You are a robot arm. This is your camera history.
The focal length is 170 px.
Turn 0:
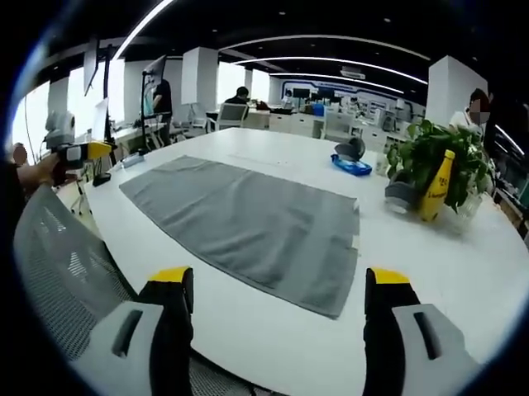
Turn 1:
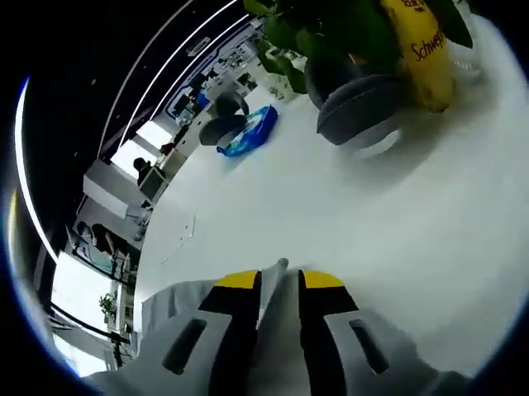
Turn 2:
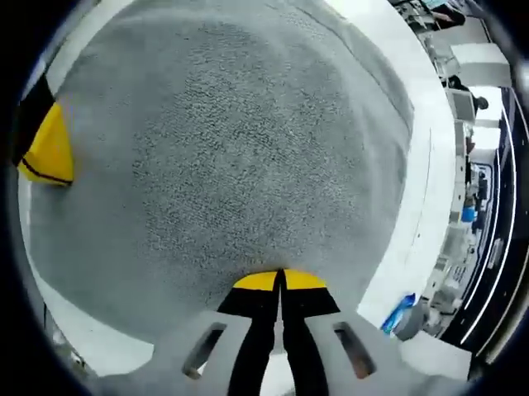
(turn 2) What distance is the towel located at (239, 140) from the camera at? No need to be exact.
92 mm
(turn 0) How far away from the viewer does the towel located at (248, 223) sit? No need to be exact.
338 mm
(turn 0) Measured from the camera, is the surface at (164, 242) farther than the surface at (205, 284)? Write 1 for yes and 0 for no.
1
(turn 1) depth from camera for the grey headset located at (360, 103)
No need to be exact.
109 mm
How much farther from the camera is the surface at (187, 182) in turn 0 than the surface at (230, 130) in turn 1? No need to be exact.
138 mm
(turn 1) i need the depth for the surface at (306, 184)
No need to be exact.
203 mm
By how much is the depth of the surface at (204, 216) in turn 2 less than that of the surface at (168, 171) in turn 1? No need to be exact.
2468 mm
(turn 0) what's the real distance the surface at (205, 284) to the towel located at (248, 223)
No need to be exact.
153 mm
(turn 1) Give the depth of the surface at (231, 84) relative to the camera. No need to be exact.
2134 mm
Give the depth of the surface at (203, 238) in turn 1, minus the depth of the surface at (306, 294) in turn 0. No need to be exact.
95 mm
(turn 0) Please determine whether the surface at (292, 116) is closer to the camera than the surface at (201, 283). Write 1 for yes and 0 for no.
0
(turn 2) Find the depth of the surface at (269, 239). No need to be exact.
106 mm
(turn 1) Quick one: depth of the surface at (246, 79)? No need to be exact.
2025 mm
